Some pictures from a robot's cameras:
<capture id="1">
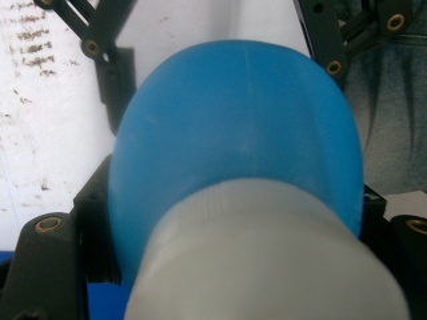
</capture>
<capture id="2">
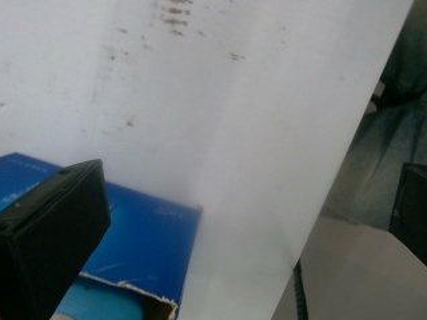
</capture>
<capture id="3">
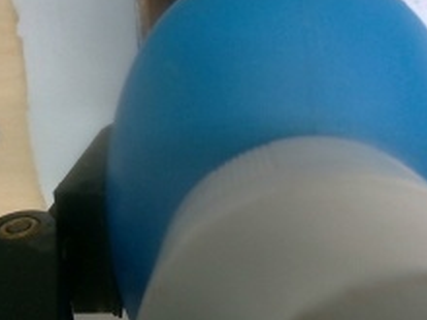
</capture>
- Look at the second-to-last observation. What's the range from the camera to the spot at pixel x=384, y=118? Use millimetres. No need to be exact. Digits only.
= 487
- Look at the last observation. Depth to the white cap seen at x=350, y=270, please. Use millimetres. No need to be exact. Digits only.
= 55
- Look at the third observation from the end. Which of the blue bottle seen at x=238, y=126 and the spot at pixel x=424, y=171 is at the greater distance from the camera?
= spot at pixel x=424, y=171
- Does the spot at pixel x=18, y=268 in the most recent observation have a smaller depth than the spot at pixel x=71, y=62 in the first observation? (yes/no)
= yes
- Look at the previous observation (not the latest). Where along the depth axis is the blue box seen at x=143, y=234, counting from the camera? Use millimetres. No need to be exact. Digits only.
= 286
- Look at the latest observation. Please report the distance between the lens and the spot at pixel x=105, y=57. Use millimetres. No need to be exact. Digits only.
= 372
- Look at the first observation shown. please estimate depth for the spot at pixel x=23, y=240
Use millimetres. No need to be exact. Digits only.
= 75
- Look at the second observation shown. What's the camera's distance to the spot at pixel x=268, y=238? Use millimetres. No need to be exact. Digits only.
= 377
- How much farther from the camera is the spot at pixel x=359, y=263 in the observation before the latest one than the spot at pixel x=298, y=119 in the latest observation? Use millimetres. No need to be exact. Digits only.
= 1007
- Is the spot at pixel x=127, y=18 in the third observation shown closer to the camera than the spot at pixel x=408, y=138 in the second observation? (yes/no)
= yes
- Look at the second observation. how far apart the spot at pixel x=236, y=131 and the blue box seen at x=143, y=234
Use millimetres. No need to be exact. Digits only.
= 155
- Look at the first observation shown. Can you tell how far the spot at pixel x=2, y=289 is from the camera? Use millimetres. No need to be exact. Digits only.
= 74
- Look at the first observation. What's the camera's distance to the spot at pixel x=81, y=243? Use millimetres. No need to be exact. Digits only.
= 87
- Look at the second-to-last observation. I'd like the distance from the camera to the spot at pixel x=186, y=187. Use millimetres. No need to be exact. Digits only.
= 365
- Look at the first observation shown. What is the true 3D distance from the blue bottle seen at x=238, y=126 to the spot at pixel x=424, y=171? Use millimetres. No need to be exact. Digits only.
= 402
